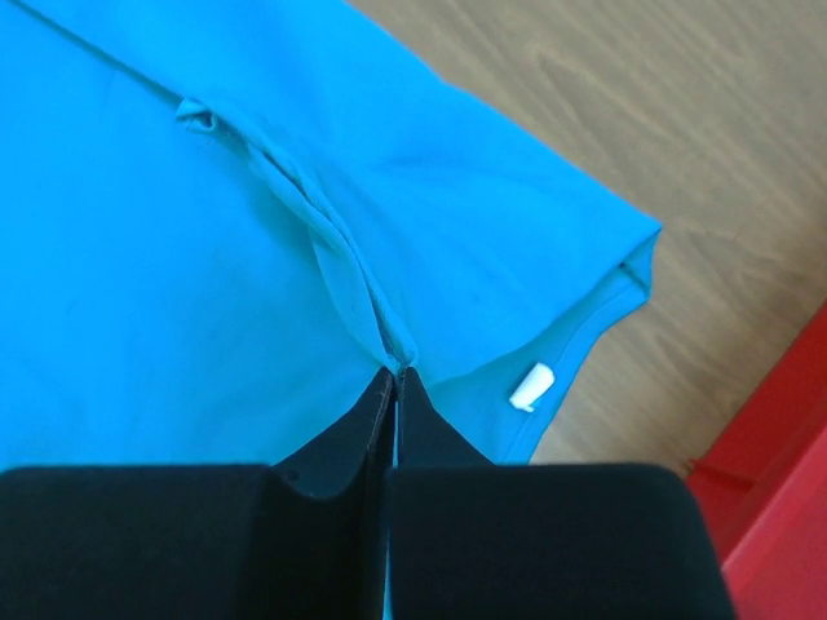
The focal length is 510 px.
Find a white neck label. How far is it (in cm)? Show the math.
Pixel: (531, 384)
Edges: (518, 408), (548, 367)
Size in pixels = √((548 − 518)² + (408 − 367)²) = 51 px
True size ≈ 2.6 cm
Depth = focal length × true size ÷ size in pixels = 510 × 2.6 ÷ 51 = 26.0 cm
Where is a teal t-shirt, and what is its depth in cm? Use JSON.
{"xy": [194, 284], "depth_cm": 25.7}
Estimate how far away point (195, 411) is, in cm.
25.4
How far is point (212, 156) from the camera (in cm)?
26.1
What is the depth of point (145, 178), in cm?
25.7
